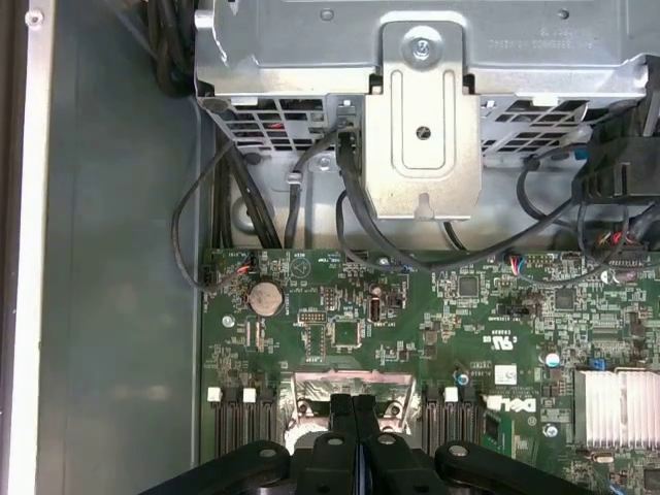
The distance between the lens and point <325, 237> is 26.5 cm.
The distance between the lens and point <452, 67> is 17.1 cm.
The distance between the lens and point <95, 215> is 13.6 cm.
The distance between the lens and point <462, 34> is 17.3 cm.
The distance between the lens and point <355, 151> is 19.4 cm.
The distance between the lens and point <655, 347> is 24.3 cm.
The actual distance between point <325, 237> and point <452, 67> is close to 12.8 cm.
